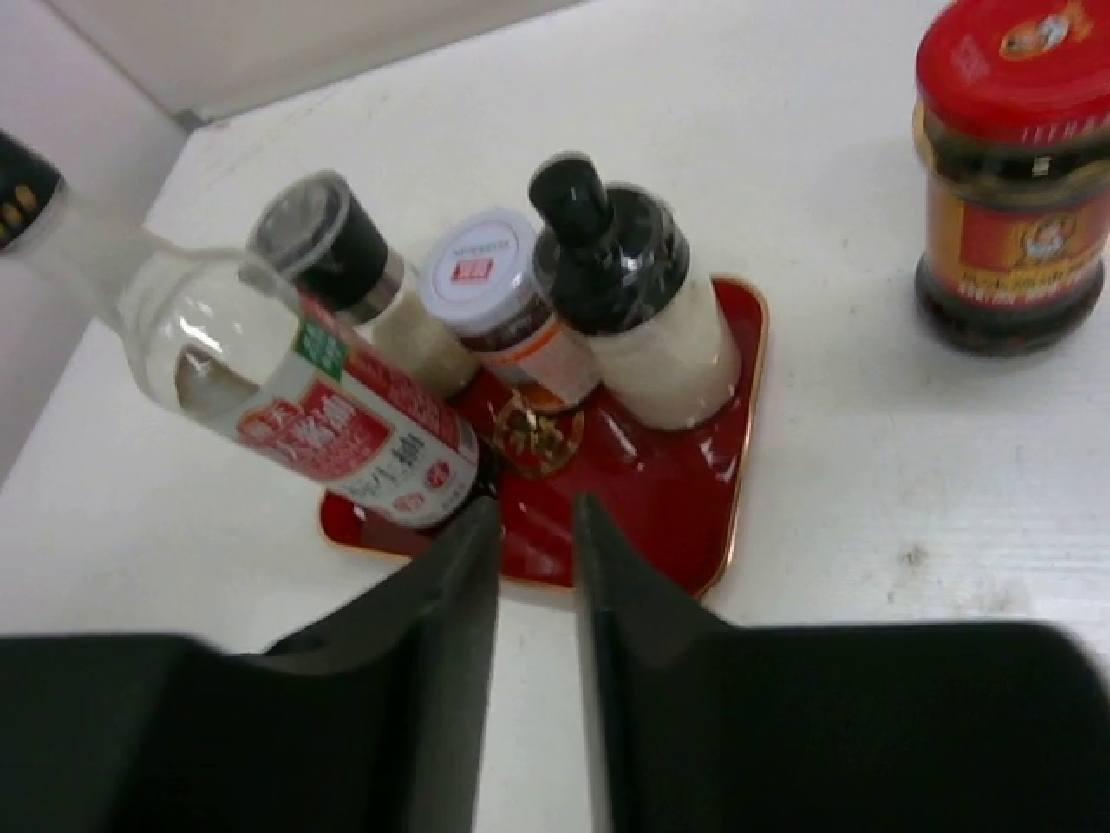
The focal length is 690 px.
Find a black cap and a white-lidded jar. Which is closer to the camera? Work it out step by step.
Black cap: pixel (568, 195), depth: about 22.6 cm
White-lidded jar: pixel (479, 290), depth: about 29.7 cm
Comparison: 22.6 < 29.7
Answer: black cap
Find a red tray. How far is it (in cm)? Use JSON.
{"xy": [668, 486], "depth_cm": 32.4}
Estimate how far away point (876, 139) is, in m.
0.36
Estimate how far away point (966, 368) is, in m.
0.29
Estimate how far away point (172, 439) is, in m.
0.52
